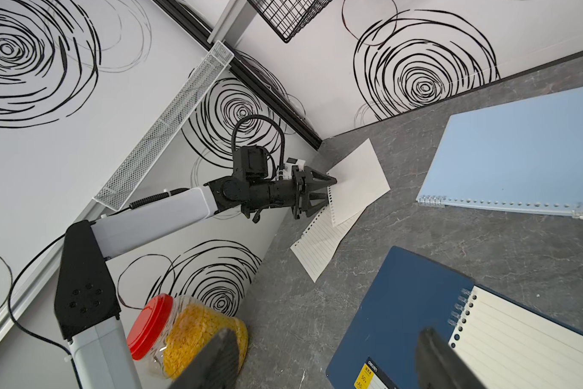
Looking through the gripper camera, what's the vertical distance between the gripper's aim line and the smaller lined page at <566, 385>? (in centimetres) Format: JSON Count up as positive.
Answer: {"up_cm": -17.5}
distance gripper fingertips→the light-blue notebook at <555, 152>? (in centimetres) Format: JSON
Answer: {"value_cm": 40.7}
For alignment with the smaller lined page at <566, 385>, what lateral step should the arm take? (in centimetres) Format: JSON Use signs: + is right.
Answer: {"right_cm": 20.9}
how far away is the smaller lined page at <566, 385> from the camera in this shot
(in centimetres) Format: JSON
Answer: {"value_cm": 24.9}
